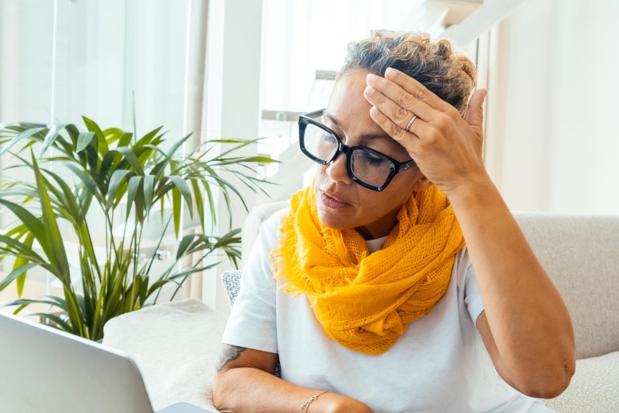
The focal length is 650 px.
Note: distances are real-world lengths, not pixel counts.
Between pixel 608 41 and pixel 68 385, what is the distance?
3621 mm

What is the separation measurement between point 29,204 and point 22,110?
338mm

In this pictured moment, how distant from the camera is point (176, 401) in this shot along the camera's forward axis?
0.98 m

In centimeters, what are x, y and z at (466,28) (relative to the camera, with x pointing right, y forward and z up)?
(74, 305, 85)

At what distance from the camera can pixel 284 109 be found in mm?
2747

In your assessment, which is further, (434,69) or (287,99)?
(287,99)

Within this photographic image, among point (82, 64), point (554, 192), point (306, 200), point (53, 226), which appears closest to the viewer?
point (306, 200)

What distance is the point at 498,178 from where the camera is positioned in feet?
13.2

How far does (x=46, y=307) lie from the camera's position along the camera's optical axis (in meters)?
2.44

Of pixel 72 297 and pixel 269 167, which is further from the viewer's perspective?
pixel 269 167

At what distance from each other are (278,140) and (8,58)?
1.02m

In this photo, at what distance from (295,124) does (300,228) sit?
1805mm

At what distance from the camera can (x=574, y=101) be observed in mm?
3746

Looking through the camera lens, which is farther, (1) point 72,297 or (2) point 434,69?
(1) point 72,297

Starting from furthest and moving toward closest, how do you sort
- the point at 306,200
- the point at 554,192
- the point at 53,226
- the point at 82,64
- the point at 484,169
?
the point at 554,192
the point at 82,64
the point at 53,226
the point at 306,200
the point at 484,169

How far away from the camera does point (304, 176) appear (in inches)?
122

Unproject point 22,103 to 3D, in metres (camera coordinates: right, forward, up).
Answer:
(-1.02, 2.39, 0.37)

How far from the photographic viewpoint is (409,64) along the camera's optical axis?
0.95 m

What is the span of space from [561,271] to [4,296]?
1.89 metres

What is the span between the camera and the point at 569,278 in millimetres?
1478

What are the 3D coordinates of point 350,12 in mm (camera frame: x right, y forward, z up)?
(190, 2992, 896)

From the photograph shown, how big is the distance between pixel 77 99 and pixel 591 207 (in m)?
2.72

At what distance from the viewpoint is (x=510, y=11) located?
309 cm
